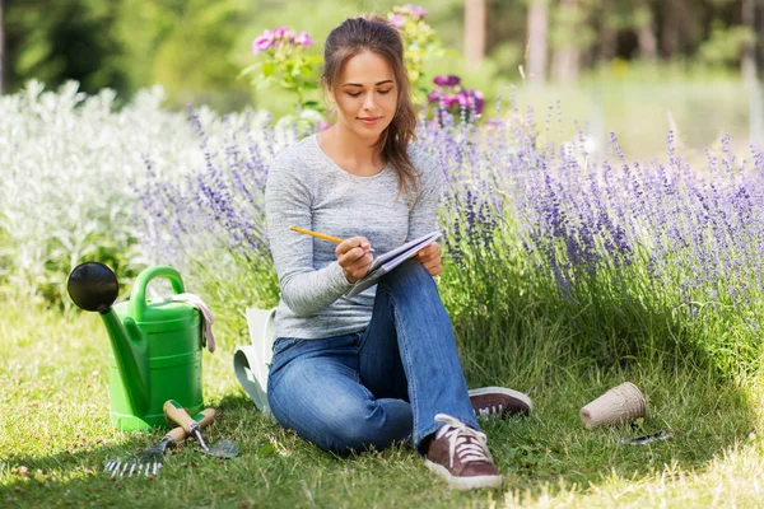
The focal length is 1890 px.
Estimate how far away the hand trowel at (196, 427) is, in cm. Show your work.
Endpoints: (170, 399), (234, 457)
True span ≈ 24.8 cm
Apparent span = √((234 - 170)² + (457 - 399)²) = 86 px
Depth = focal length · true span / apparent span = 1890 · 24.8 / 86 = 545.0 cm
